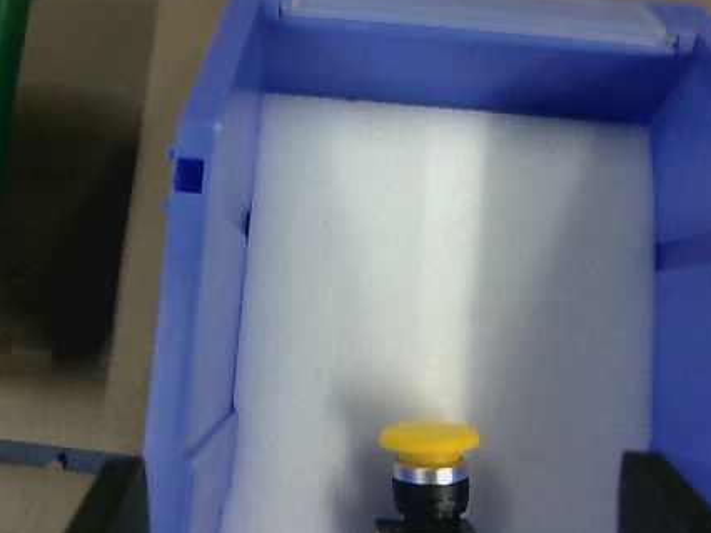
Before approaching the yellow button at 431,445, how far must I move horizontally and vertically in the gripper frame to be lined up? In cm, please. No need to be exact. 3 centimetres to the right, 5 centimetres down.
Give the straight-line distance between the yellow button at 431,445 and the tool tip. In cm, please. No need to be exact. 14 centimetres.
